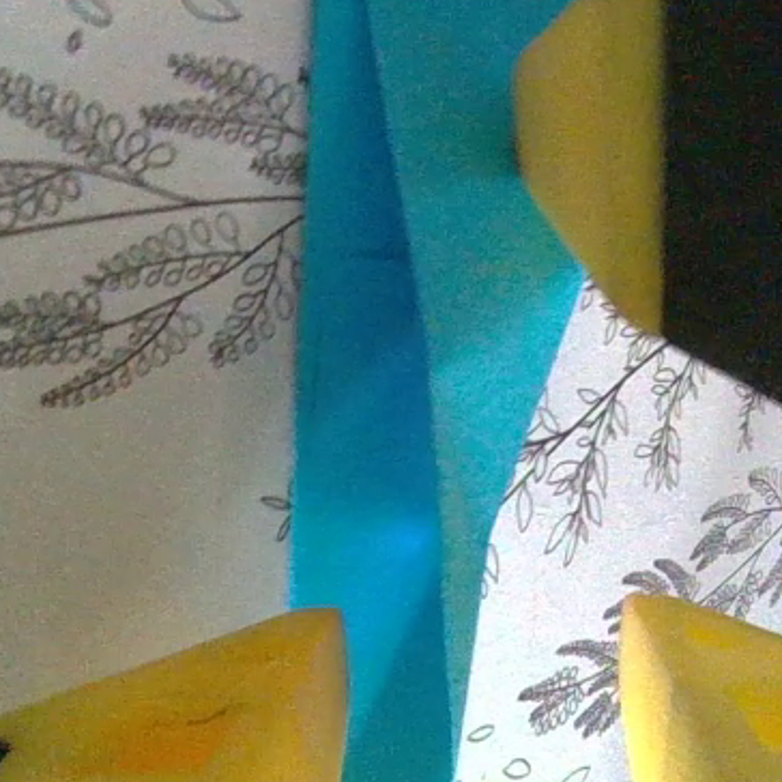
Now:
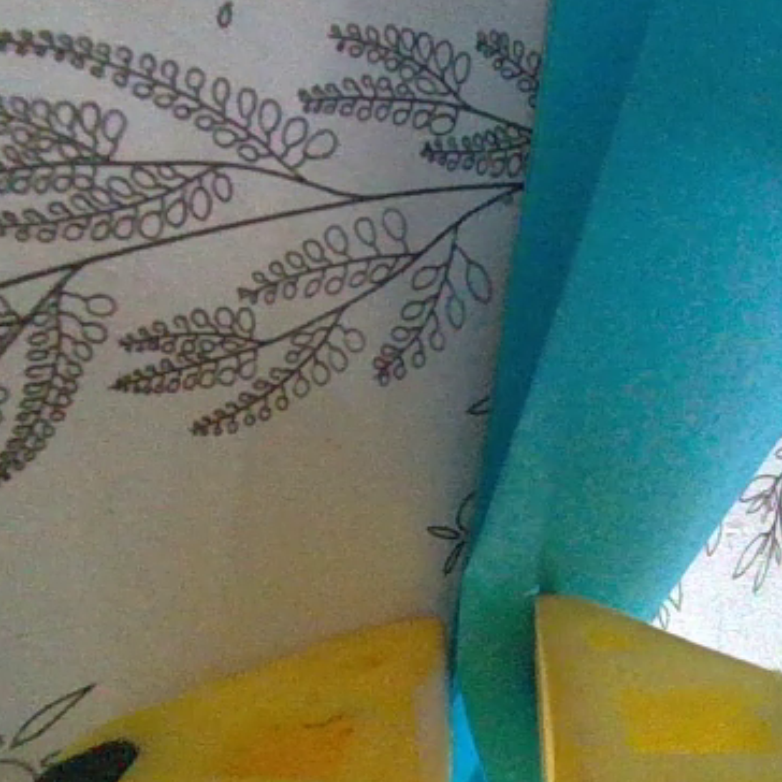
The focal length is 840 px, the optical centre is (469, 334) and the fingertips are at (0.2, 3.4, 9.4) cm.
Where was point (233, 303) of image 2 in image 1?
[79, 289]
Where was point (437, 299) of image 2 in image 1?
[266, 293]
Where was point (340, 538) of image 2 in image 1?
[180, 507]
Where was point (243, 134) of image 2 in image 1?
[90, 143]
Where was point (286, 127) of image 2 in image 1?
[129, 139]
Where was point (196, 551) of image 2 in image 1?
[42, 513]
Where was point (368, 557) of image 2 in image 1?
[207, 526]
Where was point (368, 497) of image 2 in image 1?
[205, 468]
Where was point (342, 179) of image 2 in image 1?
[179, 186]
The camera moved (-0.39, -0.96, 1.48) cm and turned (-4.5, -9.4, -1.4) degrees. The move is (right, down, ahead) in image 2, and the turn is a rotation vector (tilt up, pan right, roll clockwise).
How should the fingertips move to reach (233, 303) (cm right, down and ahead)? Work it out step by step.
Match in image 1: (79, 289)
Lens distortion: small
Corrected for the turn = (79, 289) rotated by (4.5, 9.4, 1.4) degrees = (236, 219)
Shift in y = 219 - 303 = -84 px
Pixels from centre = 219 - 334 = -115 px
Depth = (focal length * move down - pixels from centre * move ahead) / shift = (840 * (-0.96) - (-115) * 1.48) / (-84) = (-806.4 - (-170.2)) / (-84) = -636.2 / (-84) = 7.6 cm
Right of the camera = (x - centre x) * depth / focal length = (233 - 469) * 7.6 / 840 = -2.1 cm
Down from the camera = (y - centre y) * depth / focal length = (303 - 334) * 7.6 / 840 = -0.3 cm
From the fingertips = (right, down, depth) - fingertips = (-2.1, -0.3, 7.6) - (0.2, 3.4, 9.4) = (-2.3, -3.7, -1.8) cm
Is that point where the fingertips would close? no
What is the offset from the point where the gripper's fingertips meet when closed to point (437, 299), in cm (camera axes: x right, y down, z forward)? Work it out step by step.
Match in image 1: (266, 293)
Lens distortion: small
Corrected for the turn = (266, 293) rotated by (4.5, 9.4, 1.4) degrees = (408, 225)
Shift in y = 225 - 299 = -74 px
Pixels from centre = 225 - 334 = -109 px
Depth = (focal length * move down - pixels from centre * move ahead) / shift = (840 * (-0.96) - (-109) * 1.48) / (-74) = (-806.4 - (-161.32)) / (-74) = -645.08 / (-74) = 8.7 cm
Right of the camera = (x - centre x) * depth / focal length = (437 - 469) * 8.7 / 840 = -0.3 cm
Down from the camera = (y - centre y) * depth / focal length = (299 - 334) * 8.7 / 840 = -0.4 cm
From the fingertips = (right, down, depth) - fingertips = (-0.3, -0.4, 8.7) - (0.2, 3.4, 9.4) = (-0.5, -3.8, -0.7) cm
Is that point where the fingertips would close? no
